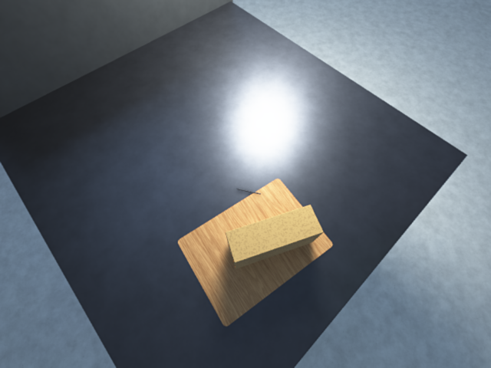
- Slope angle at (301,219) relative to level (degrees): 0
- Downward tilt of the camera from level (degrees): 64
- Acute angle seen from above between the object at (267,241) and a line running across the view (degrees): 18
